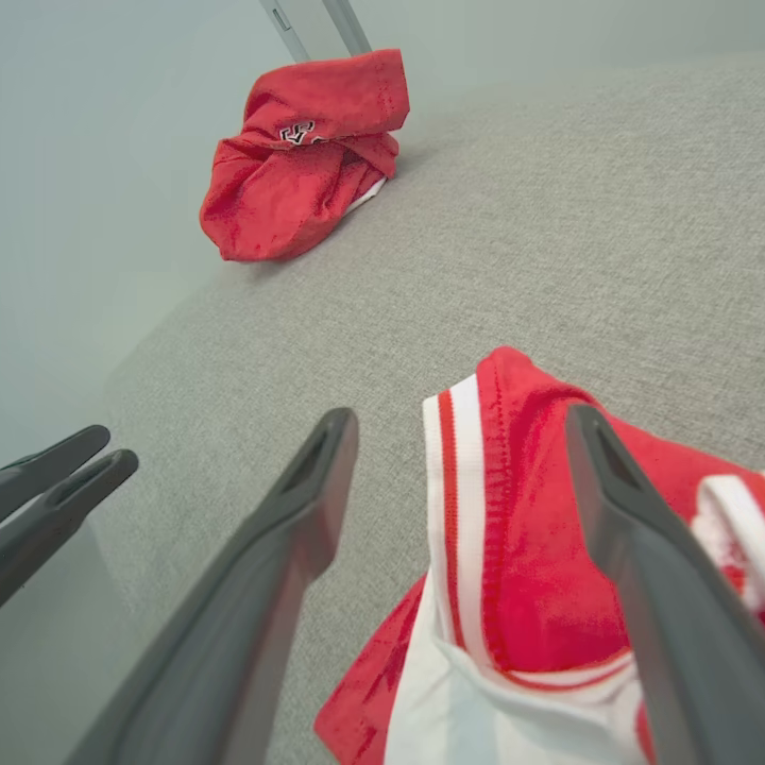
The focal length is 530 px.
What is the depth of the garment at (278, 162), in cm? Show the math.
Physical span ≈ 13.1 cm
Endpoints: (212, 173), (396, 144)
Span in the image = sqrt((396 - 212)^2 + (173 - 144)^2) = 186 px
Depth = focal length * physical span / span in the image = 530 * 13.1 / 186 = 37.3 cm
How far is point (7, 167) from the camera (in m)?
0.657
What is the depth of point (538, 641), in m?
0.120
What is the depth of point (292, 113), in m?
0.342
